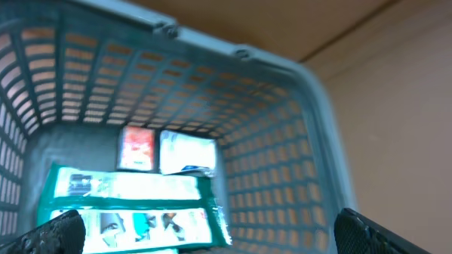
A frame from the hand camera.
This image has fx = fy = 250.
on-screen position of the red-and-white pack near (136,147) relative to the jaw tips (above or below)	above
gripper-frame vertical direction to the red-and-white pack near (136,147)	down
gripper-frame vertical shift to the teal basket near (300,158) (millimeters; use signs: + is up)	-130
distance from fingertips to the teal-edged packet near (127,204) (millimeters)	320
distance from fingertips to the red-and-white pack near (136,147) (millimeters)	357
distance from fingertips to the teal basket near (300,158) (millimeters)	328
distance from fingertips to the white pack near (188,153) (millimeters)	390
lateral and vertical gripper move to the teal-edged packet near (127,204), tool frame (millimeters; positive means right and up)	[-131, -189]
